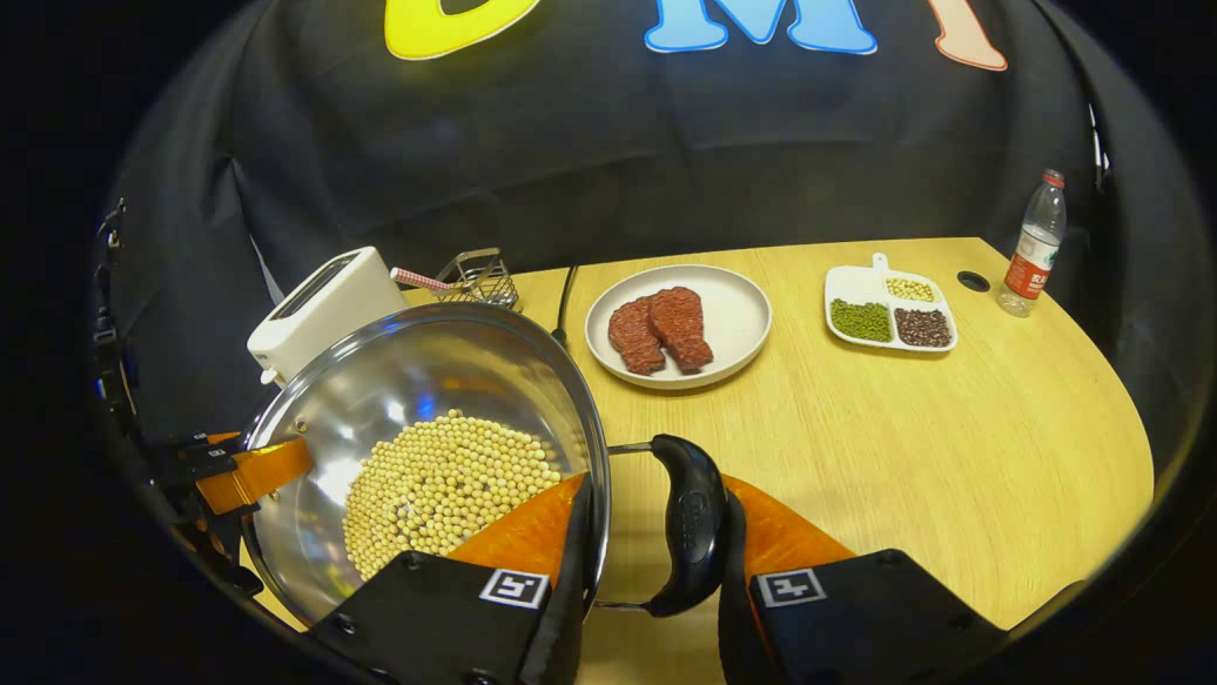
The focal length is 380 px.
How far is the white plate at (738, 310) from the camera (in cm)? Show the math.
Physical size ≈ 20.7 cm
Opposite edges: (585, 326), (770, 326)
Apparent size = 770 - 585 = 185 px
Depth = focal length × physical size / apparent size = 380 × 20.7 / 185 = 42.5 cm
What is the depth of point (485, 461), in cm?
19.8
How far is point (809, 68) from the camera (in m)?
0.405
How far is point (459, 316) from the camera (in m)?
0.210
